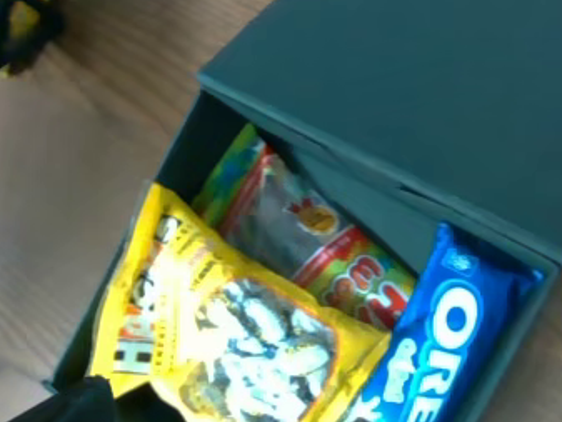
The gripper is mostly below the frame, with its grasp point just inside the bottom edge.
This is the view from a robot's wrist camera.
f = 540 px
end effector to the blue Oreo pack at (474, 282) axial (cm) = 15.6
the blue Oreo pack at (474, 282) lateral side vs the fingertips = right
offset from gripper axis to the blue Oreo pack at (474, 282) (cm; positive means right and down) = [6.4, 6.6]
